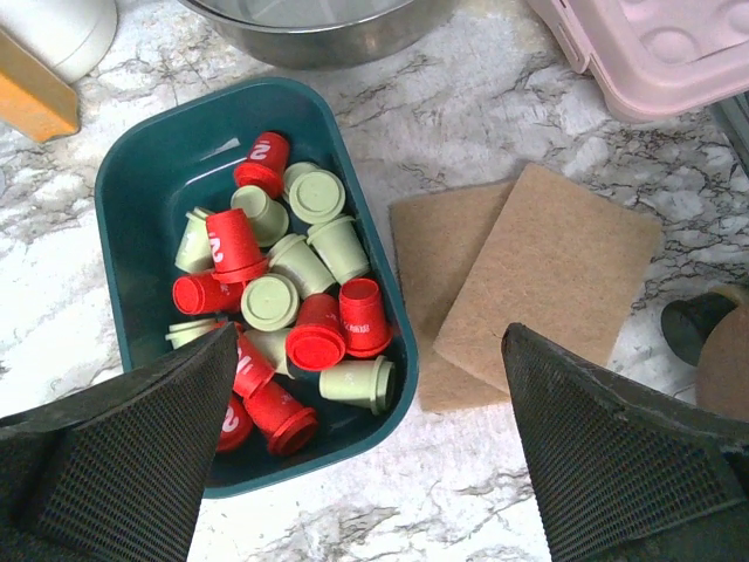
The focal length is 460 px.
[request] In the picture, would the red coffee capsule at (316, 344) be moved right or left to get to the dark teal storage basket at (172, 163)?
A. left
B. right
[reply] A
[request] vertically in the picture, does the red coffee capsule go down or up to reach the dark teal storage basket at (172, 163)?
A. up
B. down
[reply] A
